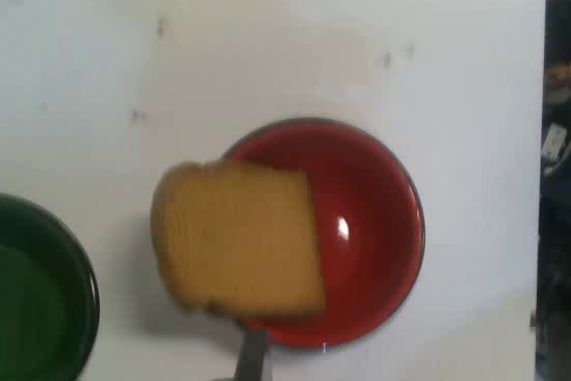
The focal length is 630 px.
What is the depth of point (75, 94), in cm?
47.1
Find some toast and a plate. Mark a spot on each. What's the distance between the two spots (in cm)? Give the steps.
Toast: at (239, 251), depth ≈ 40.2 cm
Plate: at (373, 225), depth ≈ 47.2 cm
Difference across the image ≈ 9.7 cm
Depth difference = 47.2 - 40.2 = 7.0 cm
Distance = √(difference across the image² + depth difference²) = √(9.7² + 7.0²) = 12.0 cm
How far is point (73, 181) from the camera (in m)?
0.47
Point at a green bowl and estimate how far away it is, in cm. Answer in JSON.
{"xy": [9, 313], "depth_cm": 44.8}
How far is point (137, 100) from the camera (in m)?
0.47
